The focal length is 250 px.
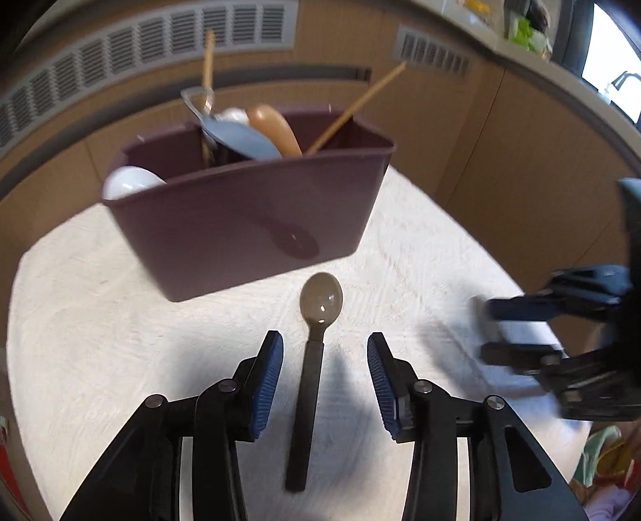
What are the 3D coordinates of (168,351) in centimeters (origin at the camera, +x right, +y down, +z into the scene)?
(-11.1, 6.5, 15.2)

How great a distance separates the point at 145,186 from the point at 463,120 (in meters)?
0.784

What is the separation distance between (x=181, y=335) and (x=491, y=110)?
2.678 feet

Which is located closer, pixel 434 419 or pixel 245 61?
pixel 434 419

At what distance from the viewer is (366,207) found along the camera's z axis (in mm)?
185

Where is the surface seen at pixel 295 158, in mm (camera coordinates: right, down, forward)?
(-13, -55, 128)

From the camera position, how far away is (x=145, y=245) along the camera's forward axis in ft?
0.410

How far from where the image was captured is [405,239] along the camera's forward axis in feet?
0.822

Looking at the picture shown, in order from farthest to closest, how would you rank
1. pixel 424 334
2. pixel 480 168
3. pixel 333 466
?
pixel 480 168
pixel 424 334
pixel 333 466

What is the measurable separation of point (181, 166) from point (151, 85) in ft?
0.548

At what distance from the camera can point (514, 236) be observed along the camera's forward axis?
0.594 m

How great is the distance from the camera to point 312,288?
0.192 metres

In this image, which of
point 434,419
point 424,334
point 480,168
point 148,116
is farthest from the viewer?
point 480,168

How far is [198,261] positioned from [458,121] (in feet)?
2.438

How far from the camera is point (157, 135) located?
143mm

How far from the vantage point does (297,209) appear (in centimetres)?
15.7

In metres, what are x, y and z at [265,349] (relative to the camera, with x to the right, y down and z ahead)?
(-0.024, 0.039, 0.105)

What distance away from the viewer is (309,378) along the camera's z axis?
0.155 meters

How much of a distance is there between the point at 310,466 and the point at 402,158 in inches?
24.56

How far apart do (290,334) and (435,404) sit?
0.411 feet

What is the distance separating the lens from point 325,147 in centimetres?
20.8

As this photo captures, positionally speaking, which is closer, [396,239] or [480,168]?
[396,239]

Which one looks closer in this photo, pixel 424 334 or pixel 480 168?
pixel 424 334
